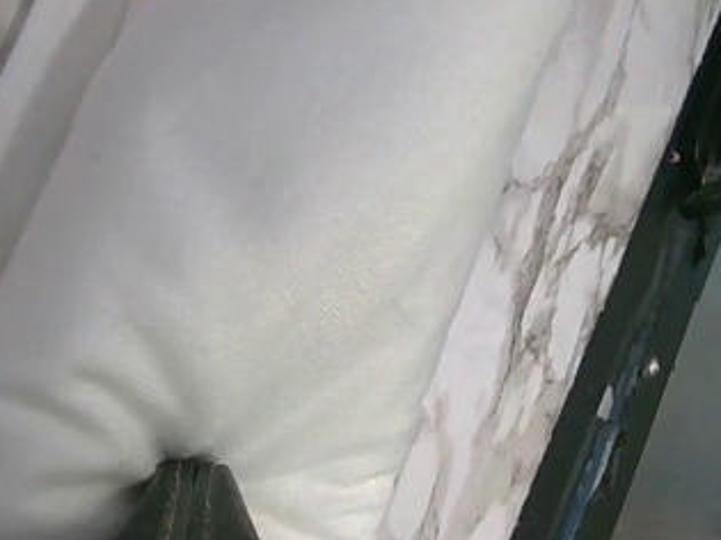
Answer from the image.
Depth estimate for pixel (429, 371), please.
16 centimeters

Which would the camera see as farther away: pixel (19, 385) or pixel (470, 509)?
pixel (470, 509)

So which is further, pixel (145, 232) or pixel (712, 156)?
pixel (712, 156)

Give me the range from the camera to pixel (399, 26).
13 centimeters

Is pixel (30, 493) more distant from the camera than 8 centimeters? Answer yes or no.
yes

